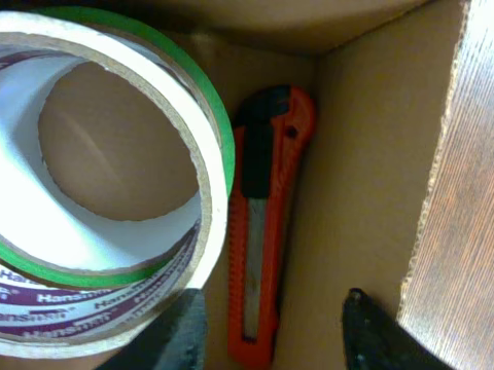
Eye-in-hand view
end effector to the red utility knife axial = 7.4 cm
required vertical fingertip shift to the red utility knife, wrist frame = 3.4 cm up
